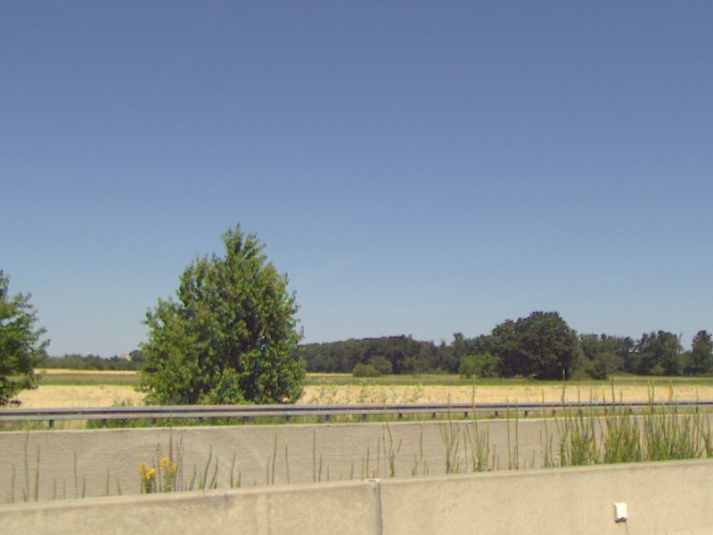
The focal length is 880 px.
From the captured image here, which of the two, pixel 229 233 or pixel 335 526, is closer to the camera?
pixel 335 526

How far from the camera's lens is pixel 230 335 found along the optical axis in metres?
28.4

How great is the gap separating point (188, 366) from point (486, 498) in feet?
79.3

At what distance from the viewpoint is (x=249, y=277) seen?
2841 cm

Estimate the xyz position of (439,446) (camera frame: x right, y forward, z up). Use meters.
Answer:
(0.70, 7.30, -1.45)

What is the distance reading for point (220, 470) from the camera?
20.0 ft

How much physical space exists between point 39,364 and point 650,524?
23.4 metres

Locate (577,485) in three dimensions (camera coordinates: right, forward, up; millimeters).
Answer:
(1301, 5083, -1233)

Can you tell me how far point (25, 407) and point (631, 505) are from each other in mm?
19150

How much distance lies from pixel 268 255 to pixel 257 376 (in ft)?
12.9

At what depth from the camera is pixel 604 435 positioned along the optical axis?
844 cm

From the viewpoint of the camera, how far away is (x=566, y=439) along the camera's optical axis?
7.67 metres

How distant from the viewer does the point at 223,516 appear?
3889 mm

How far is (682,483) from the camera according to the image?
5.63 meters

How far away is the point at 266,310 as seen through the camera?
29.1 meters

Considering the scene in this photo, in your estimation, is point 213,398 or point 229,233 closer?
point 213,398

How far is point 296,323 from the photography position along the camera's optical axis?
99.1 feet

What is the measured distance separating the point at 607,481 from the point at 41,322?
2374cm

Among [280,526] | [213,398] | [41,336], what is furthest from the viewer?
[41,336]

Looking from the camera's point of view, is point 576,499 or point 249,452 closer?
point 576,499

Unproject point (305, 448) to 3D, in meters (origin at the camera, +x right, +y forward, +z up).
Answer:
(-0.40, 6.68, -1.34)

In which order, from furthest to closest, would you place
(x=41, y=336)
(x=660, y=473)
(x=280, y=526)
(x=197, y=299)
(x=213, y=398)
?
1. (x=197, y=299)
2. (x=41, y=336)
3. (x=213, y=398)
4. (x=660, y=473)
5. (x=280, y=526)

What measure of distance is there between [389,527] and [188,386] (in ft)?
82.0
